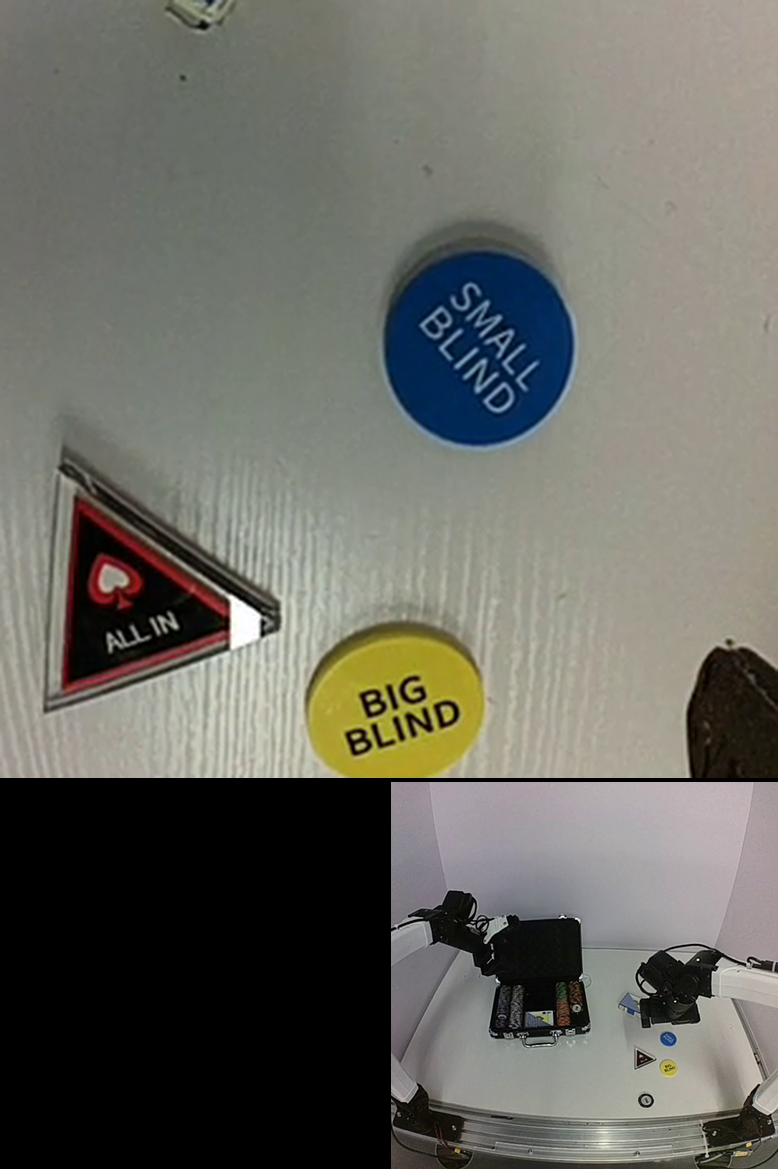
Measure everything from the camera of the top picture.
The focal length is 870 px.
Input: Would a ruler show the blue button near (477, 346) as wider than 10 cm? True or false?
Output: false
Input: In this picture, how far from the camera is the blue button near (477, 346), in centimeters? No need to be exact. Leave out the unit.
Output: 22
